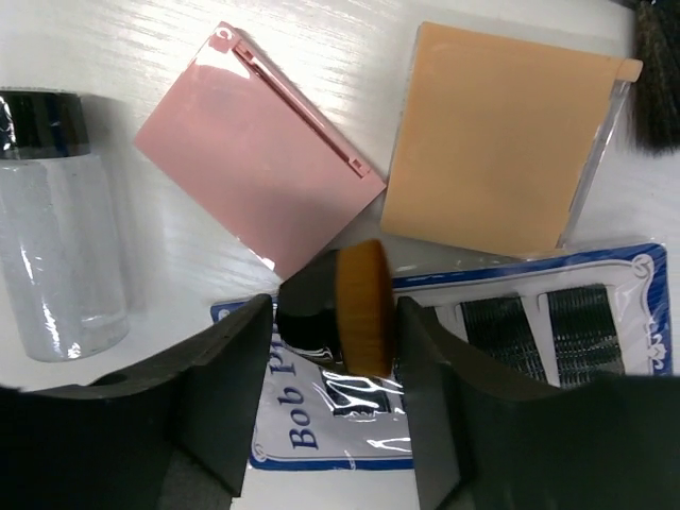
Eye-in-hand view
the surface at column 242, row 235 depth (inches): 6.1
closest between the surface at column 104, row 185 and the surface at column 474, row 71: surface at column 474, row 71
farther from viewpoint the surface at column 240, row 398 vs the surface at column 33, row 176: surface at column 33, row 176
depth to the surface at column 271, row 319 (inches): 5.7
